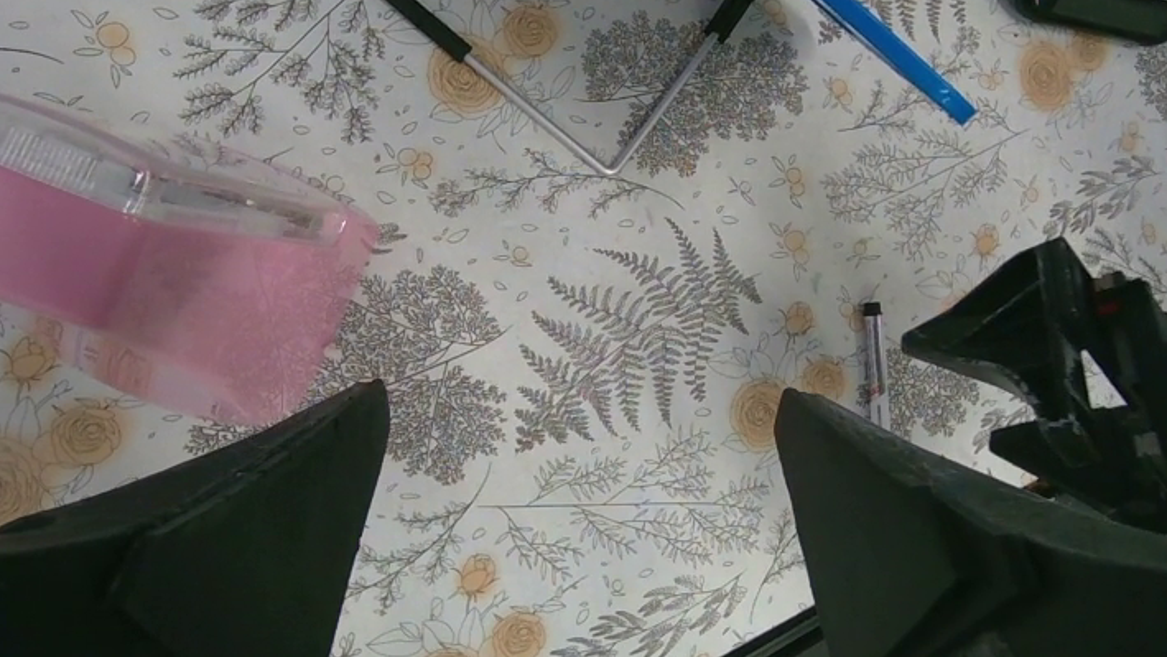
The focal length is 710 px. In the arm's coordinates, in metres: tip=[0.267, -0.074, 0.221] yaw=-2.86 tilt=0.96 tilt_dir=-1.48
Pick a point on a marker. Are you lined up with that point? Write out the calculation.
Marker: at (879, 402)
Where the gripper would land if lowered straight down: (476, 380)
Gap right in the picture ≈ 0.232 m
Gap up in the picture ≈ -0.014 m
Picture right, in the arm's axes = (cos(yaw), sin(yaw)) = (cos(-2.86), sin(-2.86)) = (-0.961, -0.278)
Picture up, in the arm's axes = (-sin(yaw), cos(yaw)) = (0.278, -0.961)
Move = gap right × picture right + gap up × picture up = 0.232 × (-0.961, -0.278) + (-0.014) × (0.278, -0.961) = (-0.227, -0.051) m
New position = tip + move = (0.267, -0.074) + (-0.227, -0.051) = (0.040, -0.125) m
Distance to move = √((-0.227)² + (-0.051)²) = 0.233 m
Lined up (within 0.02 m)? 0.233 ≥ 0.02, so no
